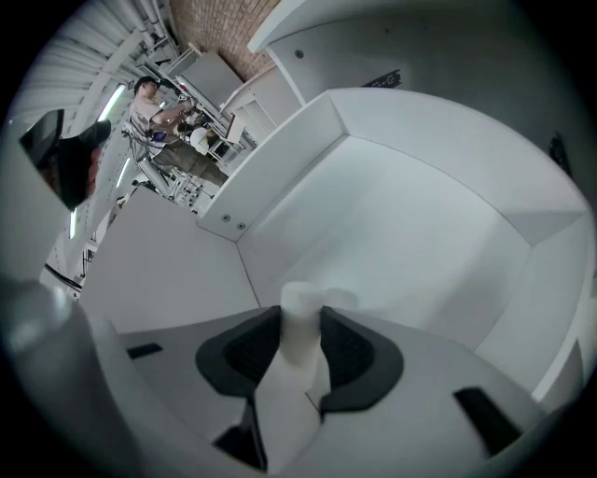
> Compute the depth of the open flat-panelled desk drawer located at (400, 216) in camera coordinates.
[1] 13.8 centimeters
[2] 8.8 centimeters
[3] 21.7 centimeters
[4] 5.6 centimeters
[1] 13.8 centimeters
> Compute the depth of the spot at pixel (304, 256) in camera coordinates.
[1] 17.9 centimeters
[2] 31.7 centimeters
[1] 17.9 centimeters
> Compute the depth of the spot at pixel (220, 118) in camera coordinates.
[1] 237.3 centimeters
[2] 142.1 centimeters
[2] 142.1 centimeters
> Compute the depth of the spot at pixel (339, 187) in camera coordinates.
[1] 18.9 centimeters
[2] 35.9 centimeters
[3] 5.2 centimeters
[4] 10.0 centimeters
[1] 18.9 centimeters
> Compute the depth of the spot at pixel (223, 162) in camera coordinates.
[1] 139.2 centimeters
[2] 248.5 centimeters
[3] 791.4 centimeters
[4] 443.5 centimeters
[2] 248.5 centimeters
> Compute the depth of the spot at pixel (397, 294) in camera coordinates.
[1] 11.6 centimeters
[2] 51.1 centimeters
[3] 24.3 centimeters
[1] 11.6 centimeters
